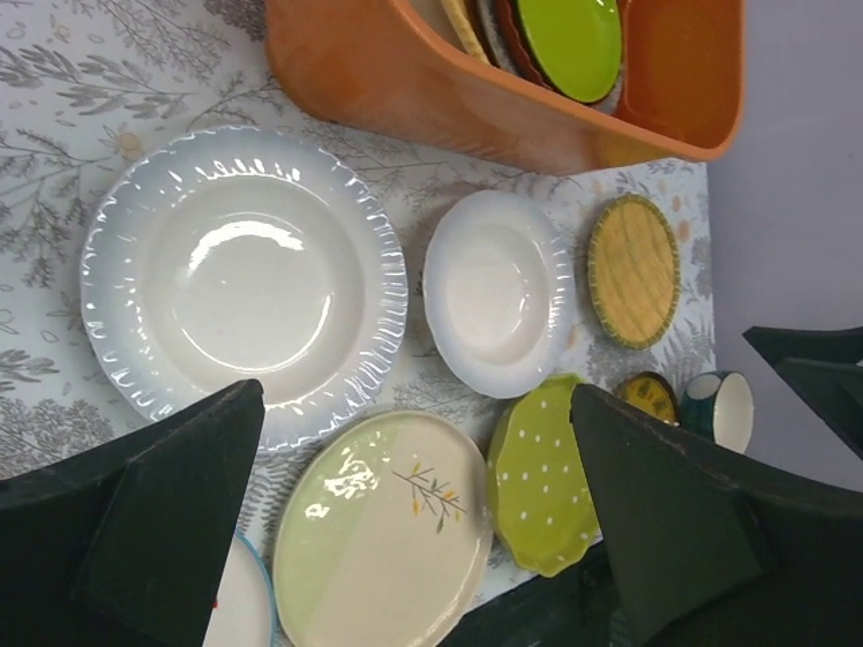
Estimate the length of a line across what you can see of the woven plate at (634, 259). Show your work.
Physical size ≈ 17.5 cm
Opposite edges: (633, 196), (633, 348)
Size in the image = 348 - 196 = 152 px
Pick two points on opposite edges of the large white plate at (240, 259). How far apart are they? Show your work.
Physical size ≈ 20.5 cm
Opposite edges: (86, 241), (403, 327)
Size in the image = sqrt((403 - 86)^2 + (327 - 241)^2) = 328 px
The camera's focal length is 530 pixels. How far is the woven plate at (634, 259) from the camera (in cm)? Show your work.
Distance from the camera = focal length * physical size / size in the image = 530 * 17.5 / 152 = 61.0 cm
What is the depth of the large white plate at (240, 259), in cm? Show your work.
Distance from the camera = focal length * physical size / size in the image = 530 * 20.5 / 328 = 33.1 cm
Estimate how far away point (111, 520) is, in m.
0.078
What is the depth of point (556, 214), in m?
0.557
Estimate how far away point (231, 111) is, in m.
0.361
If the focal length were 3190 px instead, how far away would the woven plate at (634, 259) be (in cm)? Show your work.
Distance from the camera = focal length * physical size / size in the image = 3190 * 17.5 / 152 = 367.3 cm
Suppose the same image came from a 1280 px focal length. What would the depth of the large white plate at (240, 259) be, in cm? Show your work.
Distance from the camera = focal length * physical size / size in the image = 1280 * 20.5 / 328 = 80.0 cm
